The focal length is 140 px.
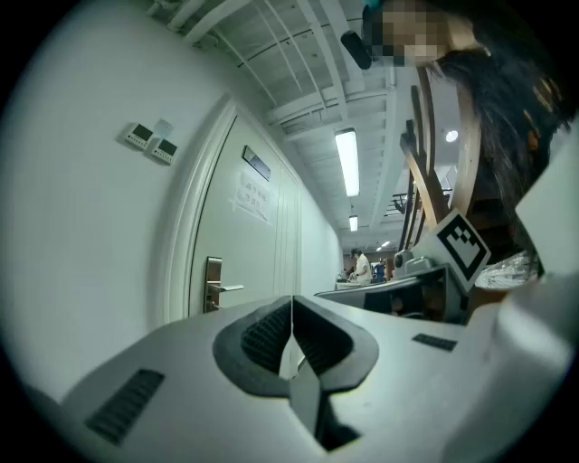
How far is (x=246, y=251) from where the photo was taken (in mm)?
723

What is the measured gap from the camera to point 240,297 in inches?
24.95

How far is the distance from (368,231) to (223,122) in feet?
14.62

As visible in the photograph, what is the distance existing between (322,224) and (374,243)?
8.833 ft

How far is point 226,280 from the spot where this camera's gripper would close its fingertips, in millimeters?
589

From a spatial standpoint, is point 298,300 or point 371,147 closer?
point 298,300

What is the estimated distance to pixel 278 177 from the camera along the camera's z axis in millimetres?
1134

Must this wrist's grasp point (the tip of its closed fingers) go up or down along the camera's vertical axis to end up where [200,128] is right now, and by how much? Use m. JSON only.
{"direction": "up", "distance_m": 0.536}

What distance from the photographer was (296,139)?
1562 mm

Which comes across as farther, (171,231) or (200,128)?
(200,128)

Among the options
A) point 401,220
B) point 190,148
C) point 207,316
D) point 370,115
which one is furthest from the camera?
point 401,220

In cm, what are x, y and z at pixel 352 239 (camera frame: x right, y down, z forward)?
(198.6, 29.2, 418.6)

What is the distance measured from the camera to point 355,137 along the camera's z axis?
3.593 feet

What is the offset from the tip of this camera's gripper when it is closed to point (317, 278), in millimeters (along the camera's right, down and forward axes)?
(381, 671, 1828)

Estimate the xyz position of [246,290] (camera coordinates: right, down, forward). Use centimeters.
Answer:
(-23.8, 32.6, 67.9)

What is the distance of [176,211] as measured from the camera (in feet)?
1.30

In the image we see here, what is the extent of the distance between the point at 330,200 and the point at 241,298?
9.206ft

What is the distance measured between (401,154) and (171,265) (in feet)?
7.53

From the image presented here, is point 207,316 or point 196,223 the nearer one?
point 207,316

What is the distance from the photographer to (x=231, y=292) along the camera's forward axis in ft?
1.93

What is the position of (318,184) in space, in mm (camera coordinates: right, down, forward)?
(527, -852, 2467)

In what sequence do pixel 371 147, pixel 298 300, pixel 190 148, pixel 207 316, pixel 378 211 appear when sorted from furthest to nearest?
pixel 378 211 > pixel 371 147 > pixel 190 148 > pixel 298 300 > pixel 207 316

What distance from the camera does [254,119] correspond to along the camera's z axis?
0.83 meters

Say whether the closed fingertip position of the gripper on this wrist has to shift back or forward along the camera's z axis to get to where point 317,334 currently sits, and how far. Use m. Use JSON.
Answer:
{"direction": "back", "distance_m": 0.036}

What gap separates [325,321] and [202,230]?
1.909 feet

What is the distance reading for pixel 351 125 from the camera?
3.513 ft

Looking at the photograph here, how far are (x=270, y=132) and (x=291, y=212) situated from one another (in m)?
0.80
